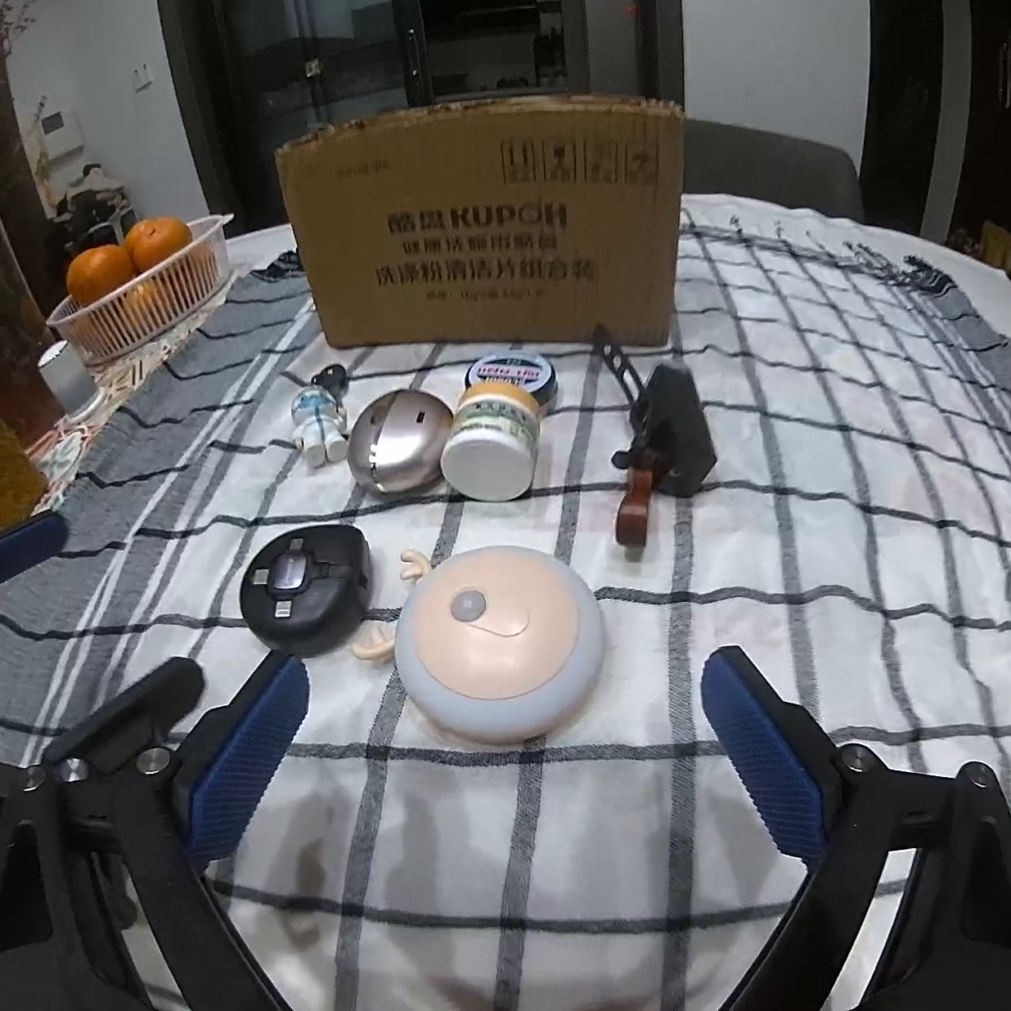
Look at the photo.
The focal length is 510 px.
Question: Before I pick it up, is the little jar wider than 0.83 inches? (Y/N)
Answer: Y

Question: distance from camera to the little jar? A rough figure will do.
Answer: About 8 inches.

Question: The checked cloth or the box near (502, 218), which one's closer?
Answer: The checked cloth, I think.

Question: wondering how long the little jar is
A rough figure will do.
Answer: That's around 2 inches.

